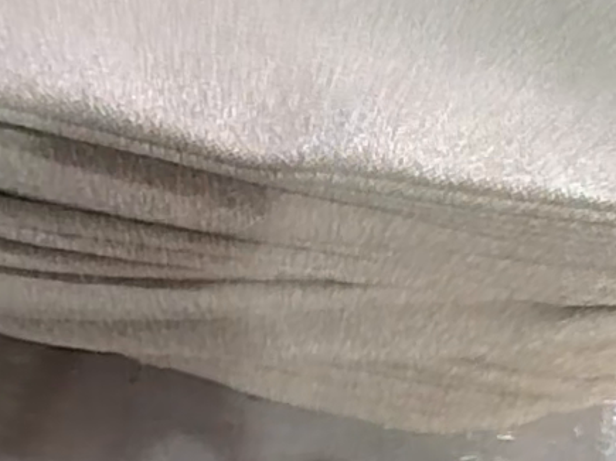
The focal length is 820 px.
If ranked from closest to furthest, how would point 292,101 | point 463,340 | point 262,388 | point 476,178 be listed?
point 476,178
point 292,101
point 463,340
point 262,388

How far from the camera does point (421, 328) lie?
0.383m

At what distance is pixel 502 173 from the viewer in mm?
308

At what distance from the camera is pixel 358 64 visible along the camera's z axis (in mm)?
369

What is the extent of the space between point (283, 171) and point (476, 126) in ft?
0.278

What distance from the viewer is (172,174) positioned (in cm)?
34.1

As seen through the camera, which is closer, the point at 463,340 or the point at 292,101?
the point at 292,101

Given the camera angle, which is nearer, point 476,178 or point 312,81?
point 476,178

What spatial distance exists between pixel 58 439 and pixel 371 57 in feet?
1.102

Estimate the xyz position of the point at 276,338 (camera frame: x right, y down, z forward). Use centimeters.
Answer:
(-1.3, 5.1, 40.6)

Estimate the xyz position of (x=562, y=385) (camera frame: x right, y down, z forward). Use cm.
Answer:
(14.0, 8.4, 44.4)

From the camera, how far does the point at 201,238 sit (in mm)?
366

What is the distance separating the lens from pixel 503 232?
1.052ft

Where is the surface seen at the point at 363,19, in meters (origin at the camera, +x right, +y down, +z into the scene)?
(0.028, -0.106, 0.401)

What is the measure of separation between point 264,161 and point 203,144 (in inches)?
0.92

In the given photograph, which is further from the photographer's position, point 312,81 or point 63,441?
point 63,441

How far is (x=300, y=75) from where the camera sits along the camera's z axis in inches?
13.87

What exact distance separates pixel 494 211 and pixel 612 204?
45 millimetres

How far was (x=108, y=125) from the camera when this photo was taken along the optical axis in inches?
12.40

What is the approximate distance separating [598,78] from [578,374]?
0.172 m

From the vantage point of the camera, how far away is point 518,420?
1.589ft

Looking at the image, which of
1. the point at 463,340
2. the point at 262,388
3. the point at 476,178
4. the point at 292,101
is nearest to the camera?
the point at 476,178

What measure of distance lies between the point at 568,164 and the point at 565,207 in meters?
0.026
